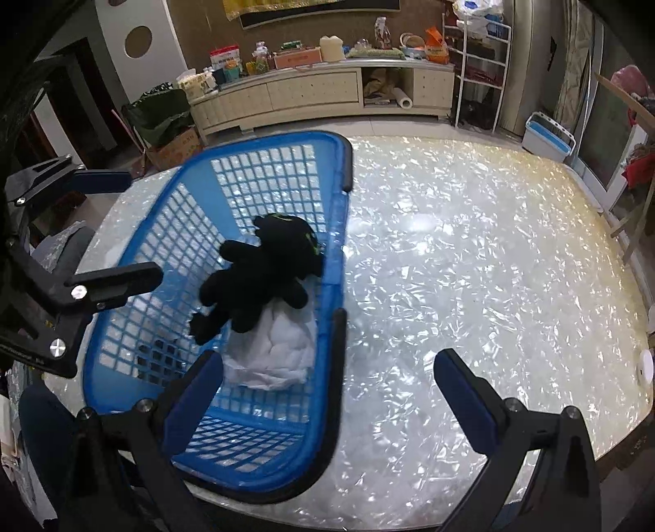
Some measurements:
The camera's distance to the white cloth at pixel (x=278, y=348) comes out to 21.9 cm.
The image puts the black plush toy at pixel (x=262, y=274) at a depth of 21.4 cm.
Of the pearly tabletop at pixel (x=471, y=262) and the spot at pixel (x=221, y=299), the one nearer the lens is the spot at pixel (x=221, y=299).
